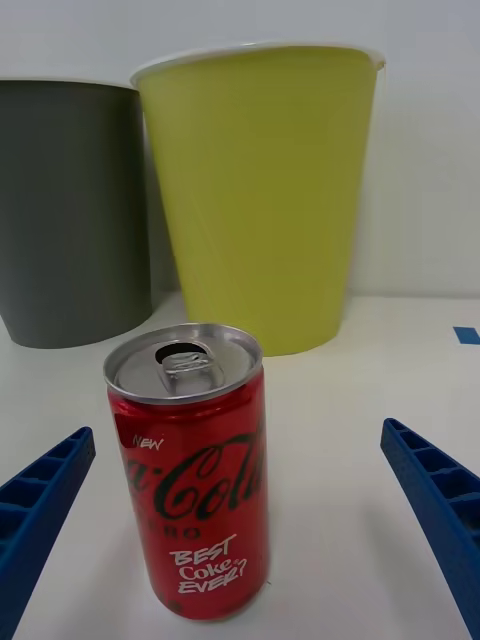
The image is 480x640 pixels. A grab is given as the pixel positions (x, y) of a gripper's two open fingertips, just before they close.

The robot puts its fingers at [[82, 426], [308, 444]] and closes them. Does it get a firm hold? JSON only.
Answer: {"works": true}

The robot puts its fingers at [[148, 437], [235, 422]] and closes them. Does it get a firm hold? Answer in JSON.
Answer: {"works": false, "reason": "too_narrow"}

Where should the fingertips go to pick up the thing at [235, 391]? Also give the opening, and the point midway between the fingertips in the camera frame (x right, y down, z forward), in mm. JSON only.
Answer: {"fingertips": [[85, 445], [292, 414]], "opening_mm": 75, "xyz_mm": [-16, 39, 142]}

